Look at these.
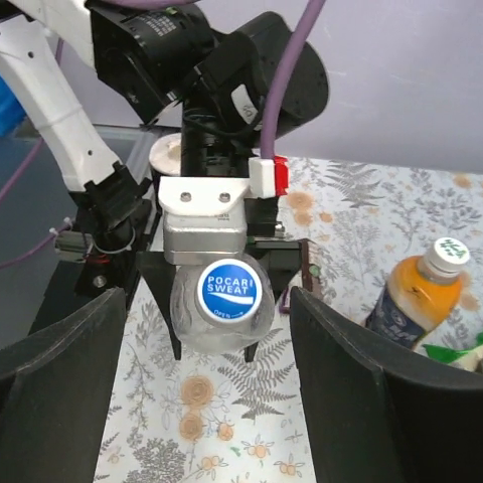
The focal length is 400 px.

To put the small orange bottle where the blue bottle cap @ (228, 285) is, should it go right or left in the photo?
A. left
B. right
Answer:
A.
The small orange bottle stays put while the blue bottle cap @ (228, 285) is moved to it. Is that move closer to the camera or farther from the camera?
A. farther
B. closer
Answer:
A.
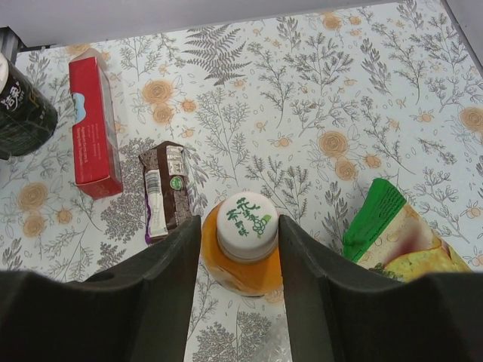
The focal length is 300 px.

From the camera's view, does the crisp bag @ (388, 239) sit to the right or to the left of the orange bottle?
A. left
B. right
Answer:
B.
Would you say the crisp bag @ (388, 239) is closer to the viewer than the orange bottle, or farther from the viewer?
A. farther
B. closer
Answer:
A.
